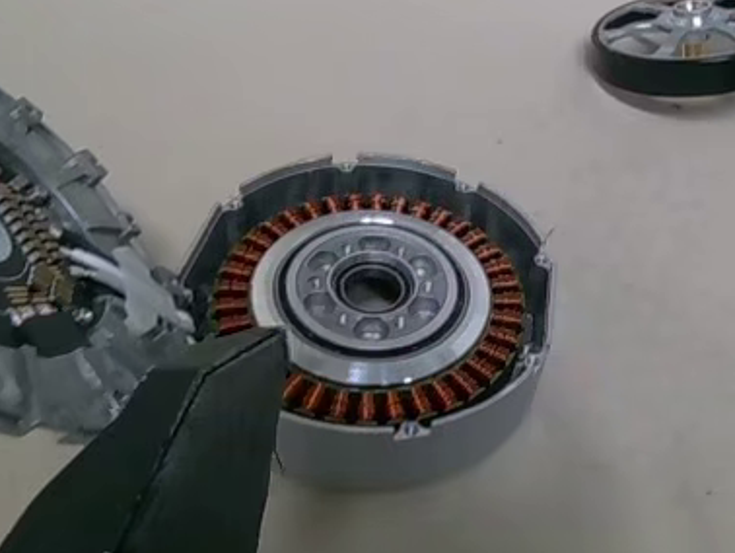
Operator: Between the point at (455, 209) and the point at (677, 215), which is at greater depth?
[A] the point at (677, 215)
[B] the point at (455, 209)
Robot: [A] the point at (677, 215)
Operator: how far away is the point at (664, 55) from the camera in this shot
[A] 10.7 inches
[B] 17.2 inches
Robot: [A] 10.7 inches
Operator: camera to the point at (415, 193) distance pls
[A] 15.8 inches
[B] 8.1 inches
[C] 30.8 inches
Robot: [B] 8.1 inches
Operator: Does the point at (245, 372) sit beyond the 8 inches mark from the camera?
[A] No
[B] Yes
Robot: [A] No
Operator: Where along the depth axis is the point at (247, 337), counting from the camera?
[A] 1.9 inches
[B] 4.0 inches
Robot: [B] 4.0 inches
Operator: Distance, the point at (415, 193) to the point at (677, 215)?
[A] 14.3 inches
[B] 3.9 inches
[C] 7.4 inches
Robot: [B] 3.9 inches
